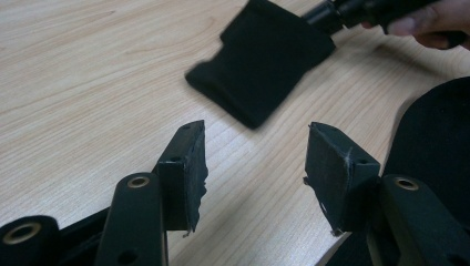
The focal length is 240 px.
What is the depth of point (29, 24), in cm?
20.1
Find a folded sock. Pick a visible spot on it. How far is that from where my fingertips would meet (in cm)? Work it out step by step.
Where the fingertips would meet: pixel (256, 146), depth ≈ 11.2 cm
Folded sock: pixel (261, 61), depth ≈ 20.4 cm
Ahead = object depth - fingertip depth = 20.4 - 11.2 = 9.2 cm
Right of the fingertips ≈ 1.2 cm
Down from the fingertips ≈ -6.7 cm
Total distance = √(ahead² + right² + down²) = √(9.2² + 1.2² + (-6.7)²) = 11.4 cm
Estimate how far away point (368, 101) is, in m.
0.216
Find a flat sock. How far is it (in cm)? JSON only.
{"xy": [438, 128], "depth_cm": 20.3}
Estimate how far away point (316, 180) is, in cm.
9.5
